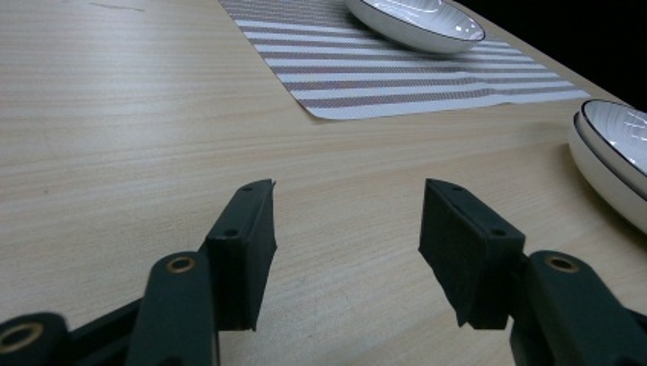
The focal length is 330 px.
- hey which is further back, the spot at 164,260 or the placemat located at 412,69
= placemat located at 412,69
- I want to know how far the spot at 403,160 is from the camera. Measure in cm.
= 21.6
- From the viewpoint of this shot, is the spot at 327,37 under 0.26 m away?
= No
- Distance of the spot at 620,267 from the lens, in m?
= 0.202
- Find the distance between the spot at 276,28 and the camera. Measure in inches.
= 12.1
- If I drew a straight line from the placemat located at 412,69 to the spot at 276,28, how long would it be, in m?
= 0.137
